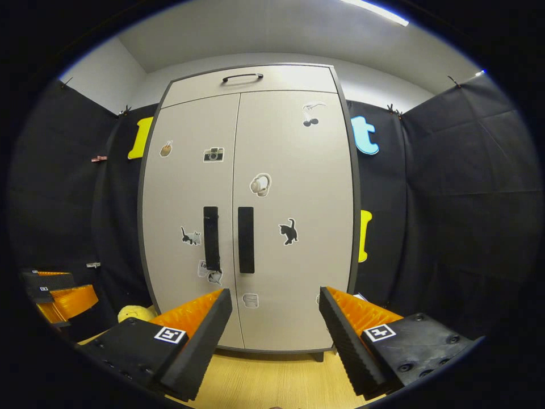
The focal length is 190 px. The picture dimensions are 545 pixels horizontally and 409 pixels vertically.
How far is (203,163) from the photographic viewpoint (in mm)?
367

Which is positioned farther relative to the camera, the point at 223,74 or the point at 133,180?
the point at 133,180

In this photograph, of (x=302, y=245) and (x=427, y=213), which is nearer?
(x=302, y=245)

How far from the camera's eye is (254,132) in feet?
1.181

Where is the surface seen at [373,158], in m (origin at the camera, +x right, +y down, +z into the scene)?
(0.508, -0.267, 0.790)

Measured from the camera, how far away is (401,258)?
2.470 feet

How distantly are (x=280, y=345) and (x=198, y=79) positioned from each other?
869 mm

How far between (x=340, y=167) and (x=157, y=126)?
0.481 meters

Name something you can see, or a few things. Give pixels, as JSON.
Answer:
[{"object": "wood floor", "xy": [273, 380]}]

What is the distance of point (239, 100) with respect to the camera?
14.52 inches

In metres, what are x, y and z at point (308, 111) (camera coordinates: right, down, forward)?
(0.079, -0.234, 0.350)

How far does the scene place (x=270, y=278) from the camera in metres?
0.344

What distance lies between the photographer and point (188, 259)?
363 mm

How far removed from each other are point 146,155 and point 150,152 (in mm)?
14

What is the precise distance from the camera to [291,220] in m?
0.345

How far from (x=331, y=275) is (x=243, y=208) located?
0.764 ft

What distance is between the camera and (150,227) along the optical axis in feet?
1.224
